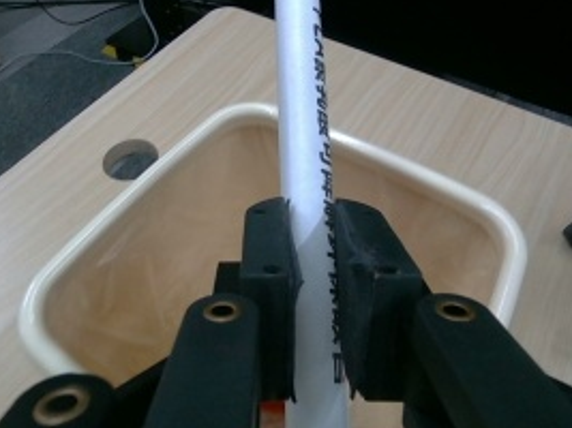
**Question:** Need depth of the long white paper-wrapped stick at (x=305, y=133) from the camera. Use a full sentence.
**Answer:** The camera sees the long white paper-wrapped stick at (x=305, y=133) at a depth of 4 in.

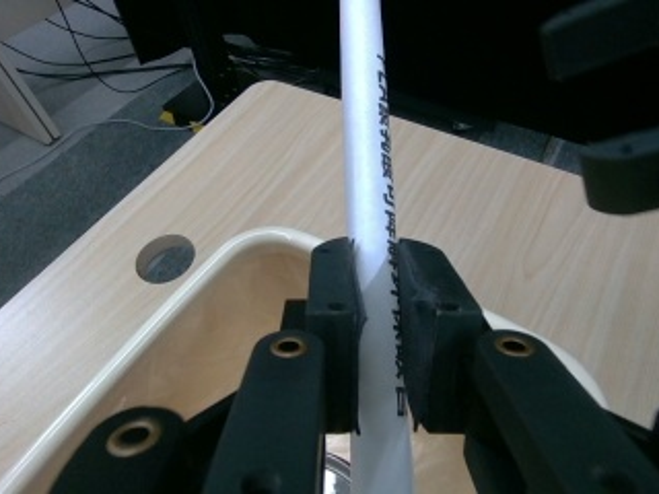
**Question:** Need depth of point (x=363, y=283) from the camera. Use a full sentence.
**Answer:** The camera sees point (x=363, y=283) at a depth of 4 in.

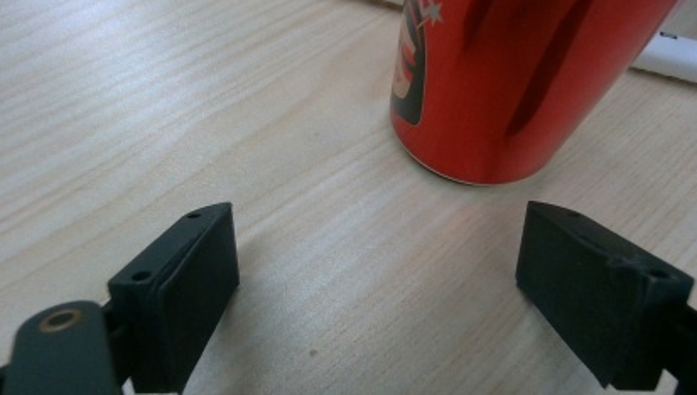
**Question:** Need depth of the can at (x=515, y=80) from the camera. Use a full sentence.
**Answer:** The camera sees the can at (x=515, y=80) at a depth of 3 in.

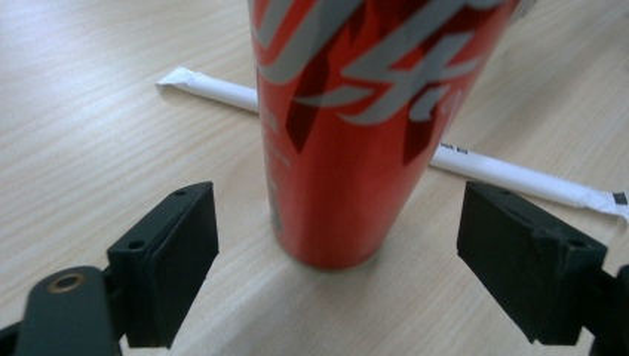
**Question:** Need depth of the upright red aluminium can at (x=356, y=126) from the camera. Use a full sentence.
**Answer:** The camera sees the upright red aluminium can at (x=356, y=126) at a depth of 3 in.

